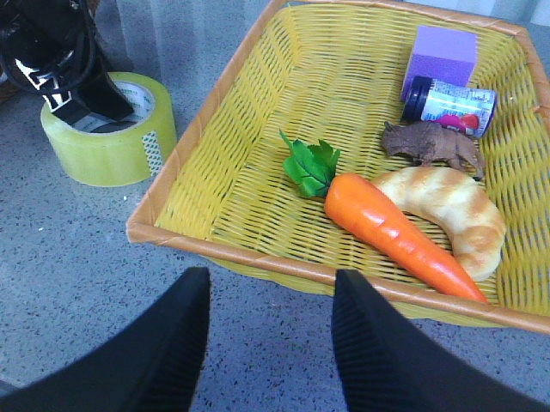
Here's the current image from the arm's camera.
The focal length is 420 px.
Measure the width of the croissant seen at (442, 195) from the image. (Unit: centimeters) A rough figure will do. 4 cm.
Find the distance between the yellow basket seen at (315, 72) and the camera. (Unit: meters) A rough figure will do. 0.48 m.
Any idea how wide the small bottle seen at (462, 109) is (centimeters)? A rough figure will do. 4 cm.
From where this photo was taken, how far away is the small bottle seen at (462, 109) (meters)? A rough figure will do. 0.40 m.
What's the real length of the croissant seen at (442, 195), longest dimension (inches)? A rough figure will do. 4 in.
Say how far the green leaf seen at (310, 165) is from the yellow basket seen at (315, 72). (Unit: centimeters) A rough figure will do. 18 cm.
